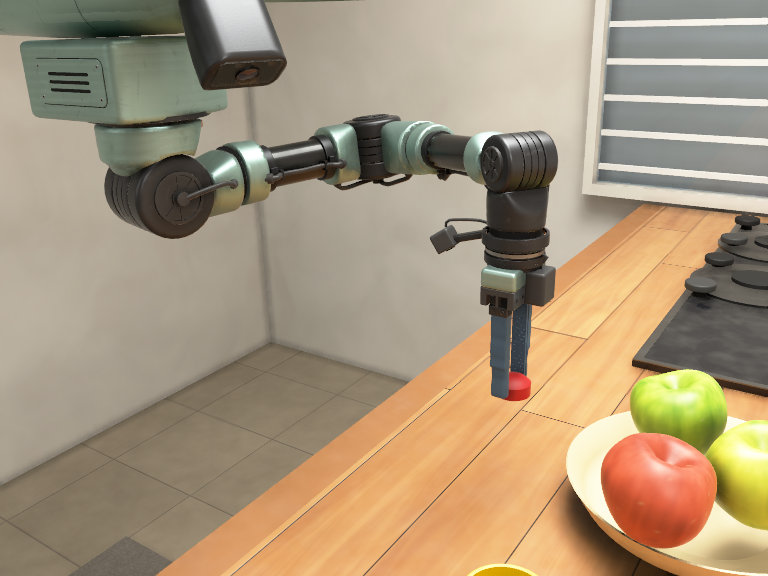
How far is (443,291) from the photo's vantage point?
2.843 m

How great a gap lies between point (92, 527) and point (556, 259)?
175.5 cm

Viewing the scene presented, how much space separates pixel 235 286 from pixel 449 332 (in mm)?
1011

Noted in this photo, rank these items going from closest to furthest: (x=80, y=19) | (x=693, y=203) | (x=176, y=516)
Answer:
(x=80, y=19)
(x=693, y=203)
(x=176, y=516)

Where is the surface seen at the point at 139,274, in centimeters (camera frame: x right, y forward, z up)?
(-94.6, 278.9, 5.2)

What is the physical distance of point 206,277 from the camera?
308.3cm

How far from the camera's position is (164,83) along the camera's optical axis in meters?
0.723

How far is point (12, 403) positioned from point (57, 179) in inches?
30.48

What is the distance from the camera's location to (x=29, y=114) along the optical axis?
2319mm

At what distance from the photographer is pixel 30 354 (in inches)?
97.17

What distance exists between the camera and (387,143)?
0.913 meters

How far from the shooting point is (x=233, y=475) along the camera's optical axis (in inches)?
97.63

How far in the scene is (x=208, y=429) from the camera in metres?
2.766

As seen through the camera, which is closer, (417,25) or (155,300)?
(417,25)

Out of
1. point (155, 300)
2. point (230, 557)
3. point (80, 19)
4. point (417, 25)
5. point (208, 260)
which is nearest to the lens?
point (80, 19)

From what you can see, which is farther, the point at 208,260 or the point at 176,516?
the point at 208,260

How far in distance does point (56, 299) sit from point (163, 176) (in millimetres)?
1974

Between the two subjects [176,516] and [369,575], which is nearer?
[369,575]

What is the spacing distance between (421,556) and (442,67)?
6.777 ft

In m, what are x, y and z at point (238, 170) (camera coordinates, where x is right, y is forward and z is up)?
(-0.168, 0.834, 0.136)

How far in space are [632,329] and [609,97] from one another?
1.061 metres

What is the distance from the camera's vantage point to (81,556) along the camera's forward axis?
212.0cm

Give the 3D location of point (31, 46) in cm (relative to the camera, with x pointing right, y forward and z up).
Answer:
(-36.4, 74.5, 25.0)
